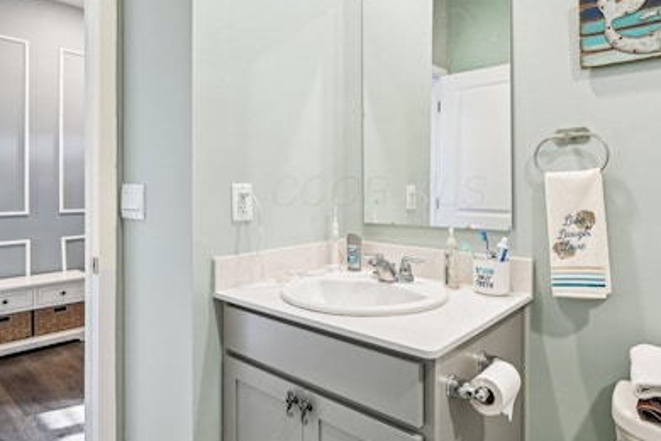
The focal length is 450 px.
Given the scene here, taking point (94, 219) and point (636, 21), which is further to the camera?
point (94, 219)

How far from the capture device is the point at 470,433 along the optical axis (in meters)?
1.09

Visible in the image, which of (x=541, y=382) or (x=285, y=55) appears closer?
(x=541, y=382)

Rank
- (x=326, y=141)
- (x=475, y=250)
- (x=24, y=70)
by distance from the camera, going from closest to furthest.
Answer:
(x=475, y=250) < (x=326, y=141) < (x=24, y=70)

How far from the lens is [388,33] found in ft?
5.46

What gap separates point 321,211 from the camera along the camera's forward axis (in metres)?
1.78

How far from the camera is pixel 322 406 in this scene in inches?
46.5

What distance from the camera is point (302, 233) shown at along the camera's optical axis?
1.71 meters

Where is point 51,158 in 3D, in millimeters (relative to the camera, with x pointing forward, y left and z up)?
(3814, 2196, 514)

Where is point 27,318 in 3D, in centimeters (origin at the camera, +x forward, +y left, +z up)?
(355, 215, -68)

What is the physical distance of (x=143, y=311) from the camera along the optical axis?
1.65 m

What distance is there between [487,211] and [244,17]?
3.36 ft

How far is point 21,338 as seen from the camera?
352 cm

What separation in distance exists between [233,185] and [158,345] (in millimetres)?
587

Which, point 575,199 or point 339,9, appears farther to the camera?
point 339,9

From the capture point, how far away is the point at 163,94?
148cm

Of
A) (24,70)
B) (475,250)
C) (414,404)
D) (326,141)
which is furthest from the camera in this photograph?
(24,70)

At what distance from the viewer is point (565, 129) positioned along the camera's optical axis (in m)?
1.22

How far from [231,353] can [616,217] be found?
1208 mm

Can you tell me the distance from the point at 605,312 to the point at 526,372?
304 millimetres

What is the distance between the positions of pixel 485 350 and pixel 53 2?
4.21 metres

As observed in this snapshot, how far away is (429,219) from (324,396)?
0.71 m

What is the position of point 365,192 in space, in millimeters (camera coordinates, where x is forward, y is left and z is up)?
(1779, -148, 117)
